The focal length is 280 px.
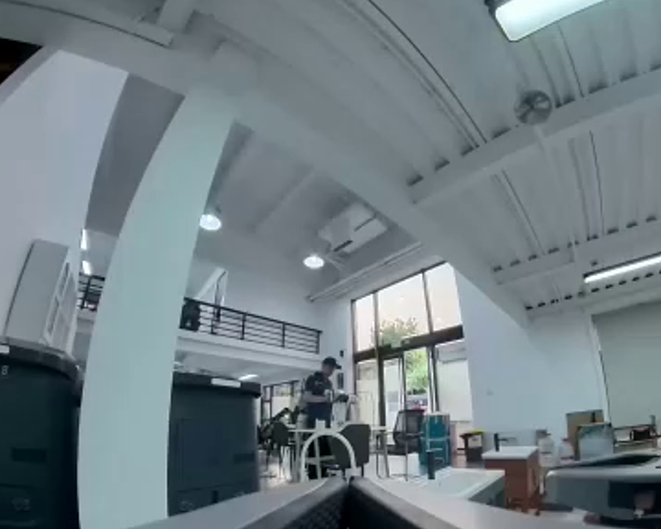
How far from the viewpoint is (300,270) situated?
8.052 meters

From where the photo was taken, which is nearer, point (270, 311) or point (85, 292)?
point (85, 292)

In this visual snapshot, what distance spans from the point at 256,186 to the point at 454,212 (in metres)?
4.079

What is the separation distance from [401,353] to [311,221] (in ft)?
11.841

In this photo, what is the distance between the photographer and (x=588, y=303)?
358.3 cm

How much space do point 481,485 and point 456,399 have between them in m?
4.251

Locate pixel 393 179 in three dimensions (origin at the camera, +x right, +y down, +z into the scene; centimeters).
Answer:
(47.1, -66.0, 212.6)

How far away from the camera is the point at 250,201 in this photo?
5.833 meters

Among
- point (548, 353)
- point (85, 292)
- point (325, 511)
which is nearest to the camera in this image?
point (325, 511)

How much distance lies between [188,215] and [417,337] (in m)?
5.721

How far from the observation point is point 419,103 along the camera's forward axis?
65.77 inches

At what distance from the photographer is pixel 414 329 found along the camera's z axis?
5929 millimetres

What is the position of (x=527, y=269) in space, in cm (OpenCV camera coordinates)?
(244.8, -5.7, 306.9)

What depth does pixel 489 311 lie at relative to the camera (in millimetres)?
4752

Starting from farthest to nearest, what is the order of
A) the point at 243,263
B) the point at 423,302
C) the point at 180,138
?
the point at 243,263 > the point at 423,302 > the point at 180,138

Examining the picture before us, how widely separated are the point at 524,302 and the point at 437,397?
251.7 cm

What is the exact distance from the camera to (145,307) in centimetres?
65.3

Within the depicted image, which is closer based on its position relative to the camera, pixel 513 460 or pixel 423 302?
pixel 513 460

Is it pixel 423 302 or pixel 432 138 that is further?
pixel 423 302

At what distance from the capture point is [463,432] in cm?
420.5

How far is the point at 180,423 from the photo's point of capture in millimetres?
798

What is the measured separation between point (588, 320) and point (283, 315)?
6889mm

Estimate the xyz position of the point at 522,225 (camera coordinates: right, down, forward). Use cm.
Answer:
(194.8, -49.7, 258.2)
